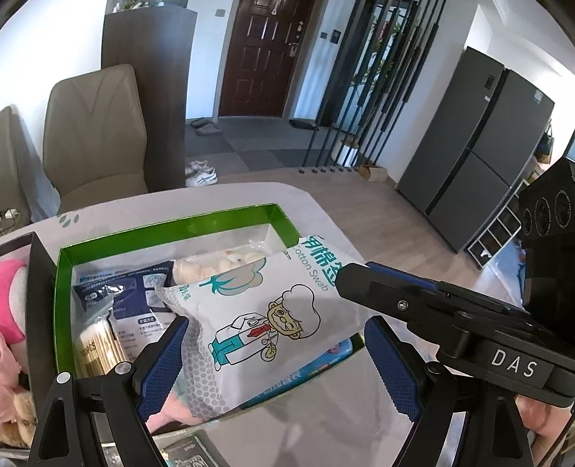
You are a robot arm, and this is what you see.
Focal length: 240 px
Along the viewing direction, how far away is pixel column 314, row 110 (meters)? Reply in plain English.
Depth: 3.02 m.
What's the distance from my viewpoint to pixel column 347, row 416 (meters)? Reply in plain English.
0.20 m or so.
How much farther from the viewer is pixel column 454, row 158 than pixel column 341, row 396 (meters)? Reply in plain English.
It's 1.42 m deeper.
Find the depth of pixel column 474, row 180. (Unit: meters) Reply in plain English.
It's about 1.52 m away.
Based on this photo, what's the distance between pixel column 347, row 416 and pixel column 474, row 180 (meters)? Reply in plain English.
Roughly 2.11 m in a straight line.
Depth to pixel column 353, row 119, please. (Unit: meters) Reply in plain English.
Looks like 1.84 m.
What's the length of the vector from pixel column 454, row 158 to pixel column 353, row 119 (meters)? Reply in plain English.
roughly 0.95 m
